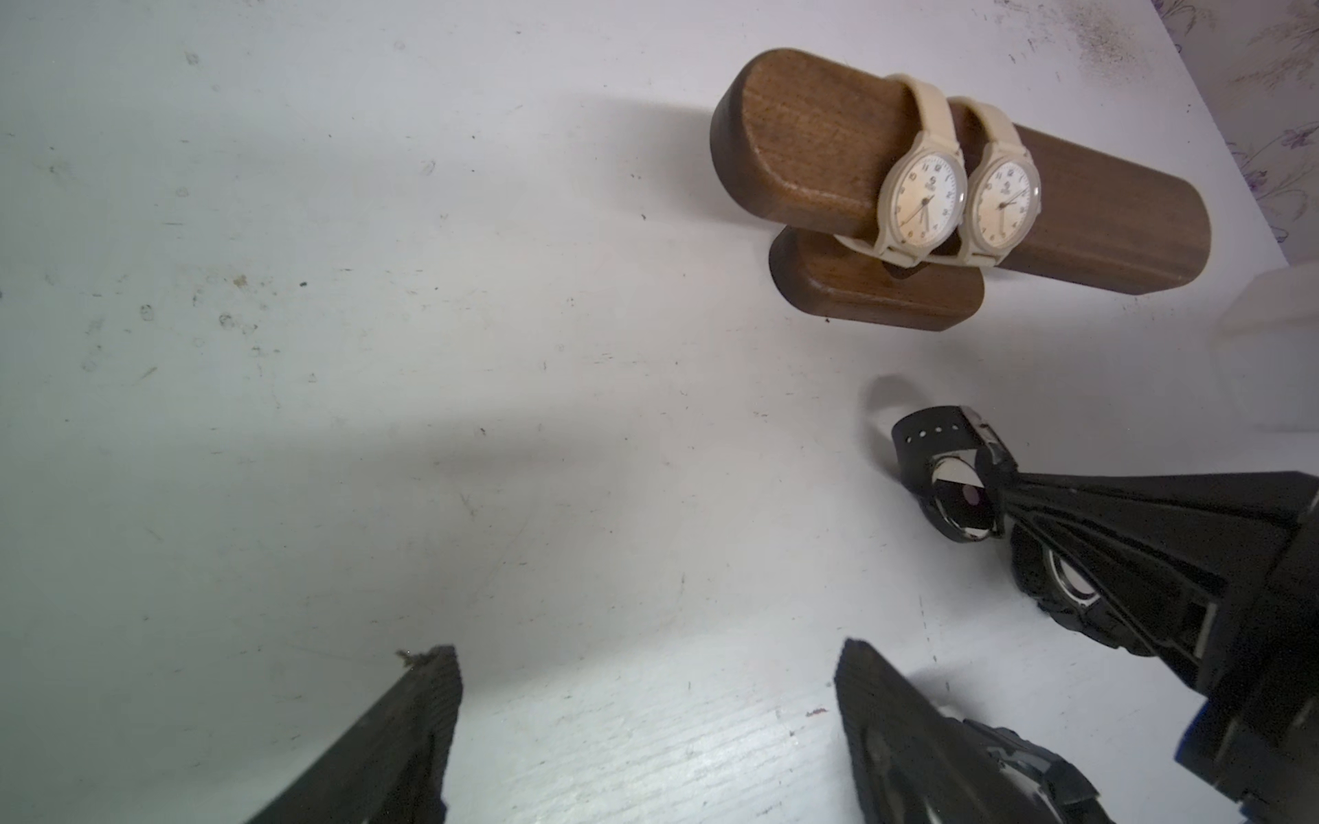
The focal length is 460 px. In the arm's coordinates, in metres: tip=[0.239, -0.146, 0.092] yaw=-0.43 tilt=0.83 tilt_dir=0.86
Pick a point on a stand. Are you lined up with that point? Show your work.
Stand: pixel (1113, 213)
Going straight down, the gripper lands at: (587, 625)
Error right in the picture ≈ 0.210 m
Error up in the picture ≈ 0.154 m
Picture right, in the arm's axes = (cos(yaw), sin(yaw)) = (cos(-0.43), sin(-0.43)) = (0.909, -0.417)
Picture up, in the arm's axes = (-sin(yaw), cos(yaw)) = (0.417, 0.909)
Move = error right · picture right + error up · picture up = 0.210 · (0.909, -0.417) + 0.154 · (0.417, 0.909) = (0.255, 0.052) m
Goal = tip + move = (0.239, -0.146) + (0.255, 0.052) = (0.494, -0.094) m
Length of the move = √(0.255² + 0.052²) = 0.260 m
Lined up (within 0.02 m)? 0.260 ≥ 0.02, so no
